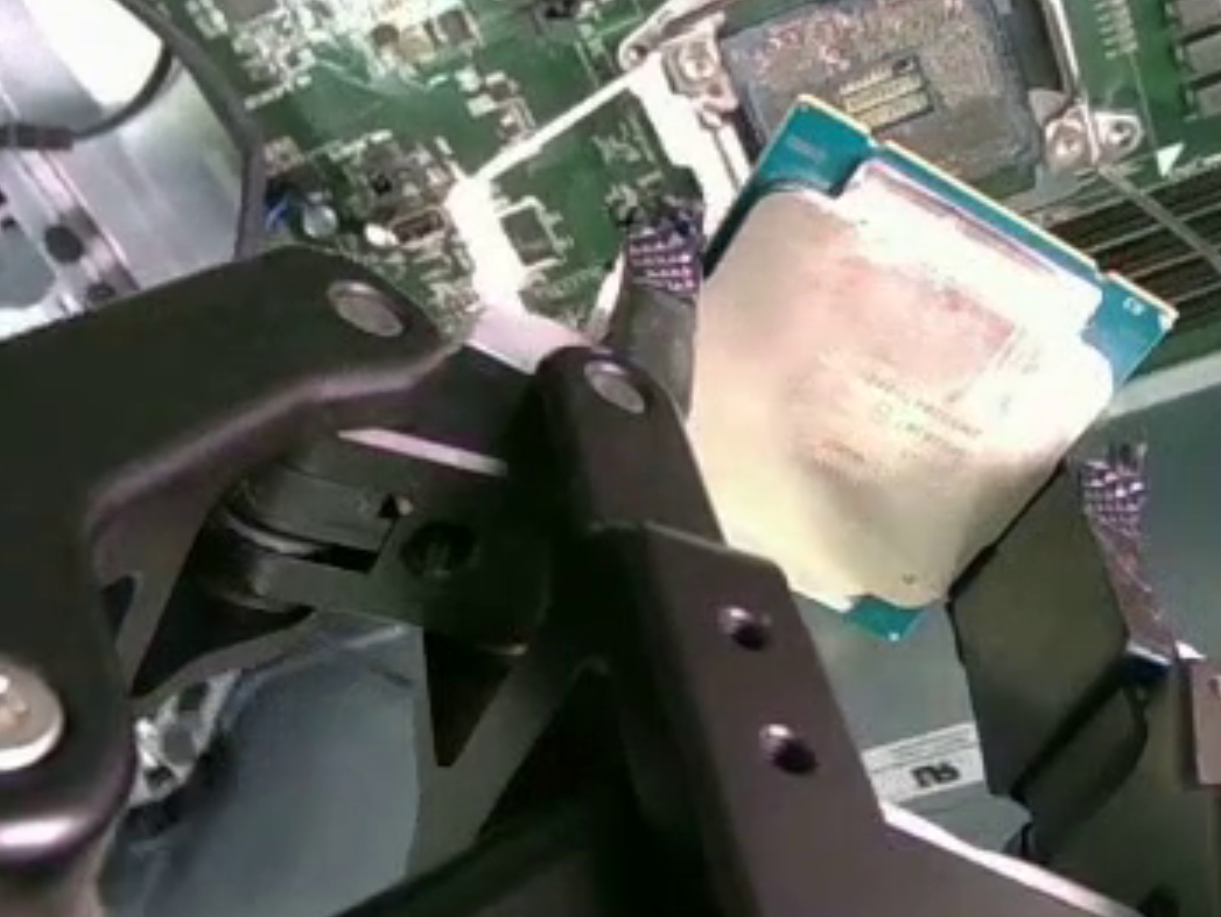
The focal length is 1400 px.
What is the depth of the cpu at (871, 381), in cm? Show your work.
Actual size ≈ 4.1 cm
Endpoints: (705, 283), (1039, 481)
Size in the image = √((1039 - 705)² + (481 - 283)²) = 388 px
Distance = focal length · actual size / size in the image = 1400 · 4.1 / 388 = 14.8 cm
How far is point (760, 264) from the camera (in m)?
0.14
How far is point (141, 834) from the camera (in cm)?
34.1
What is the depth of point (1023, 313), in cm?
13.7
